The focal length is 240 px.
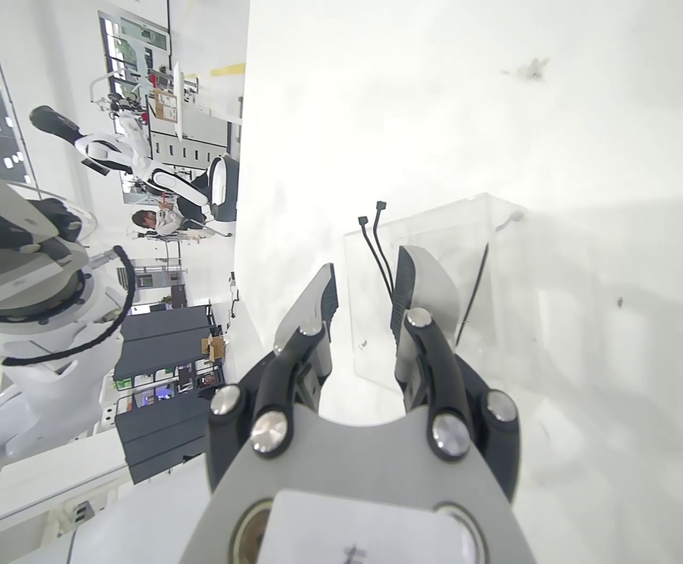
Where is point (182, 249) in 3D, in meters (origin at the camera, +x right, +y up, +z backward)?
(-4.170, 0.330, -5.490)

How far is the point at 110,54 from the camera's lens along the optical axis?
403.9cm

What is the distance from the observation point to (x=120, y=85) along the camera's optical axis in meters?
4.13

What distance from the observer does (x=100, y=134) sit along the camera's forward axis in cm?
195.5

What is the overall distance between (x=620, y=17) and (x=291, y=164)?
290 millimetres

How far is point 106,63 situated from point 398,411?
22.564ft

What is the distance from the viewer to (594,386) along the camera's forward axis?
9.6cm

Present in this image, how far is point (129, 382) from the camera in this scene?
3.71 m

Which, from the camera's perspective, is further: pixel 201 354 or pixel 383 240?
pixel 201 354

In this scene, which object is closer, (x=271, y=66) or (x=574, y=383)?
(x=574, y=383)

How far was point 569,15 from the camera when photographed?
0.324ft

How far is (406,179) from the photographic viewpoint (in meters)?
0.17

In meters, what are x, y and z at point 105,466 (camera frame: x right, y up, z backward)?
(-3.890, -3.072, -3.569)

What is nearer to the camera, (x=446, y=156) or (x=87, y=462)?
(x=446, y=156)

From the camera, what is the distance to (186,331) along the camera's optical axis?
4200 mm

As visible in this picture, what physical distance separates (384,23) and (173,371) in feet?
17.88

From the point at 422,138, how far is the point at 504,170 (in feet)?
0.20
